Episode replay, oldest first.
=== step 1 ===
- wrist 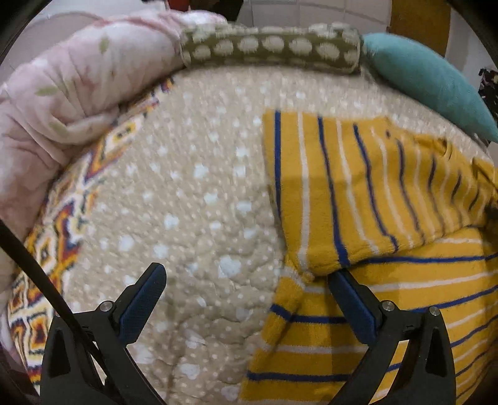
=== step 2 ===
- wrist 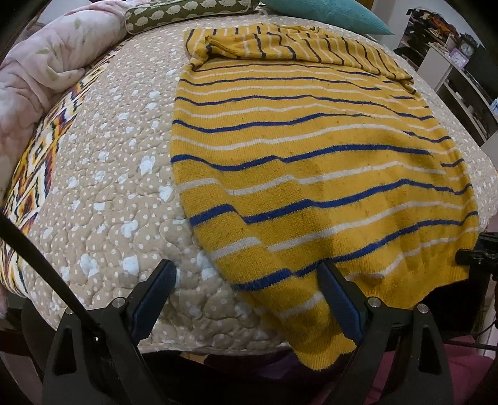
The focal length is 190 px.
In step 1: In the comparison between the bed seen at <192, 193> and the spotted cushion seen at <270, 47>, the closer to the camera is the bed.
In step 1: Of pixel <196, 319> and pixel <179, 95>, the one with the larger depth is pixel <179, 95>.
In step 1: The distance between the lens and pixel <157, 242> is 0.142 m.
